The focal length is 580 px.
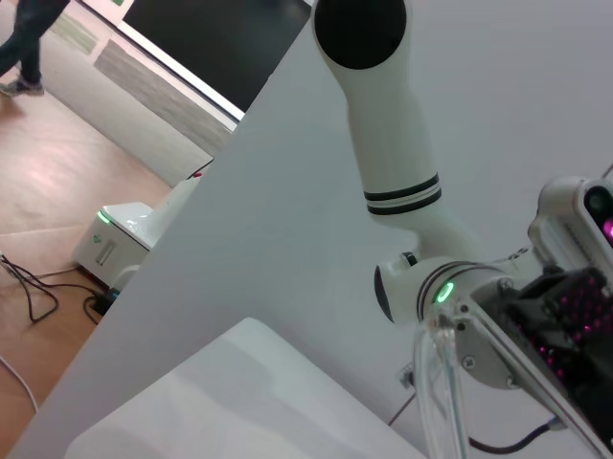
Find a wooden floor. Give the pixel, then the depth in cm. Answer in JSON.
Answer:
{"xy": [48, 201], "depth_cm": 248.1}

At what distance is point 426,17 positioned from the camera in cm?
67.2

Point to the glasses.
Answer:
(436,382)

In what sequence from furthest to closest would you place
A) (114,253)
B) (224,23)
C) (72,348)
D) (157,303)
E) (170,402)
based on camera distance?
1. (224,23)
2. (114,253)
3. (72,348)
4. (157,303)
5. (170,402)

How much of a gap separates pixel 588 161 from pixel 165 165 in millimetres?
3740

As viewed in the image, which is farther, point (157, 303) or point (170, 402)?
point (157, 303)

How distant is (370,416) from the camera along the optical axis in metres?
0.681

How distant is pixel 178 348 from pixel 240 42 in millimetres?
4557

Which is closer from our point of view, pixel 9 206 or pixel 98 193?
pixel 9 206

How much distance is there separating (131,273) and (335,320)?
1549 millimetres

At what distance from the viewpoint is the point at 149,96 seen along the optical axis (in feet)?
16.597

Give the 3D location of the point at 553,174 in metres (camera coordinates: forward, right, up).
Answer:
(0.650, 0.267, 0.064)

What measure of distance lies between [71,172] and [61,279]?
1103 millimetres

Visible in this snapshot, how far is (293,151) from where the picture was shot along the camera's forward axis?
0.714 m

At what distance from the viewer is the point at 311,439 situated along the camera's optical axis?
1.785ft

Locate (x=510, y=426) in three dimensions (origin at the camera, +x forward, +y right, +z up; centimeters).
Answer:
(67.5, 22.7, -22.5)

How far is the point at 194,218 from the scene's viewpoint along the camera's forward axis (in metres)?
0.752

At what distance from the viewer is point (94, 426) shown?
370mm

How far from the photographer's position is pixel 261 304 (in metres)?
0.737
